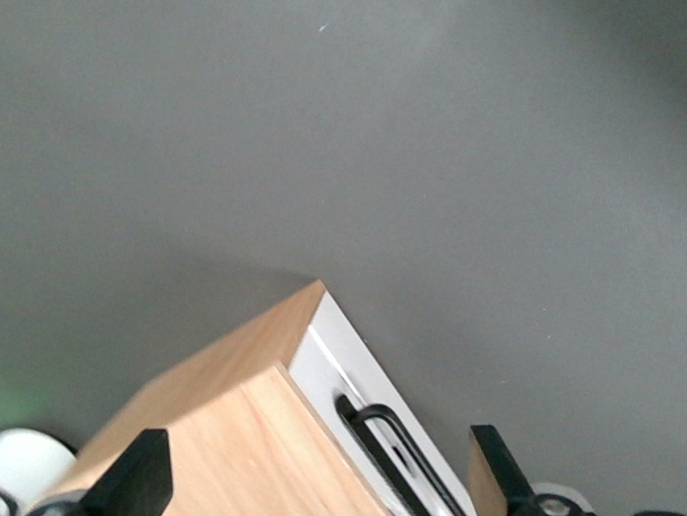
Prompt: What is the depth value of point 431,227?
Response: 53.3cm

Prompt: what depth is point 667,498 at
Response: 58.3cm

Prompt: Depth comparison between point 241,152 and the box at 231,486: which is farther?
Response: Point 241,152

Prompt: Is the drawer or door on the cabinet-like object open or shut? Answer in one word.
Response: Shut

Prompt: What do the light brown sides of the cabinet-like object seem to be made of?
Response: They seem to be made of wood or a wood-look board.

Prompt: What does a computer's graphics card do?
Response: It processes and produces the images that are shown on the screen.

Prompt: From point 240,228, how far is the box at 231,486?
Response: 26.7cm

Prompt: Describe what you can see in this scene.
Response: A light wood-coloured box with a white front and a black handle sits at an angle against a plain grey surface. Dark gripper parts show along the bottom edge, and a round white object is partly visible in the lower left corner.

